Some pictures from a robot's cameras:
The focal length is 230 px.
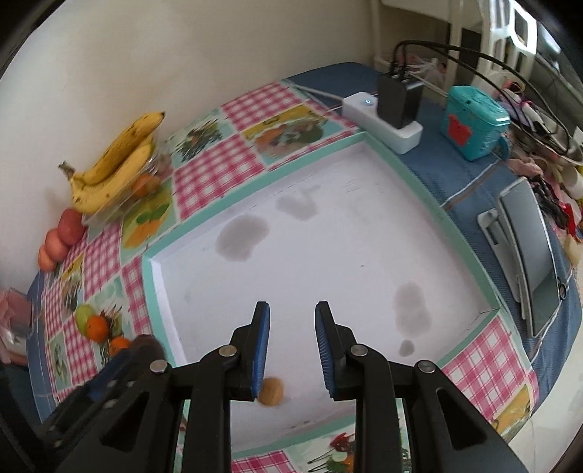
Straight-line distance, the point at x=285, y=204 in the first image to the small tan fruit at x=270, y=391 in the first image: 7 in.
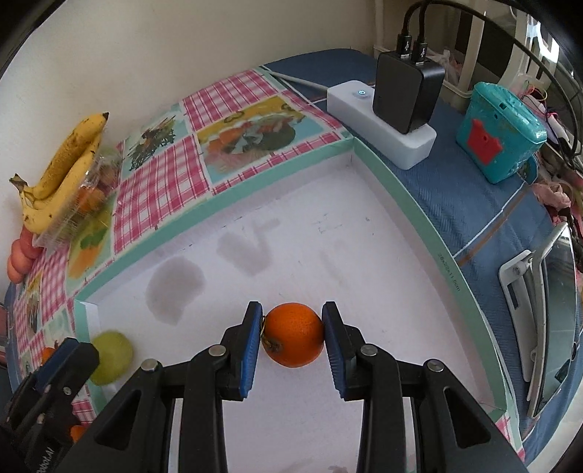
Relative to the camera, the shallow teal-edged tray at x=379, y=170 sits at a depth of 6 in.
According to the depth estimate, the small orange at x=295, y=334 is 4 in from the camera.
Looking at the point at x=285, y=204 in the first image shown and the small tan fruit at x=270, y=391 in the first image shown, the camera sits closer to the small tan fruit at x=270, y=391 in the first image shown.
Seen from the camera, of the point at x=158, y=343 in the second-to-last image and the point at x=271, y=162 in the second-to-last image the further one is the point at x=271, y=162 in the second-to-last image.
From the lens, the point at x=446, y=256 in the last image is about 4 in away.
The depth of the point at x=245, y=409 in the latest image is 4 in.
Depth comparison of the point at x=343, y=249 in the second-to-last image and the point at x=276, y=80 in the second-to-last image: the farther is the point at x=276, y=80 in the second-to-last image.
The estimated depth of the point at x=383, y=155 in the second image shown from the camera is 7 in.
